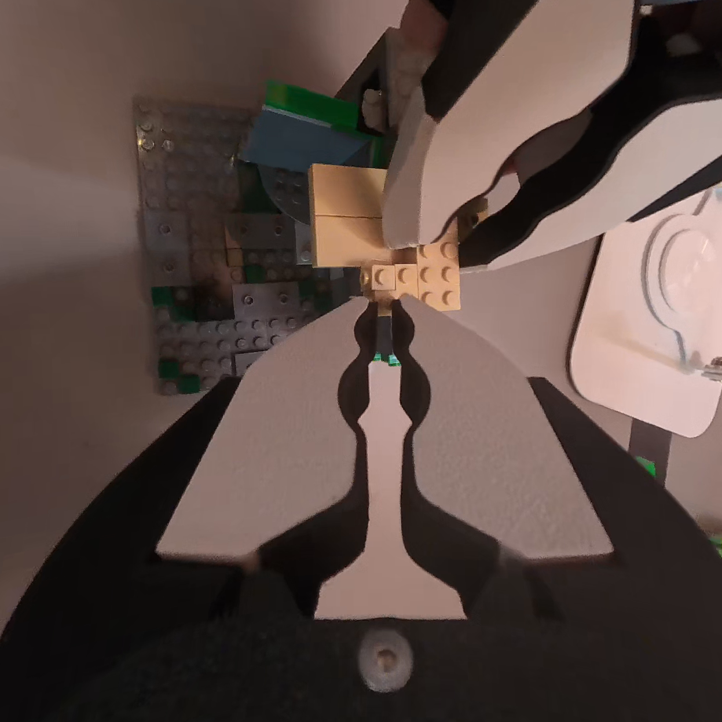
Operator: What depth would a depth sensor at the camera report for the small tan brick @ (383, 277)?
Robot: The range from the camera to the small tan brick @ (383, 277) is 14.2 cm.
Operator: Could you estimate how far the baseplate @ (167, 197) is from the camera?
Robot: The baseplate @ (167, 197) appears at a camera distance of 20.6 cm.
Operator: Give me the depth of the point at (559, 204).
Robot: The camera is separated from the point at (559, 204) by 12.2 cm.
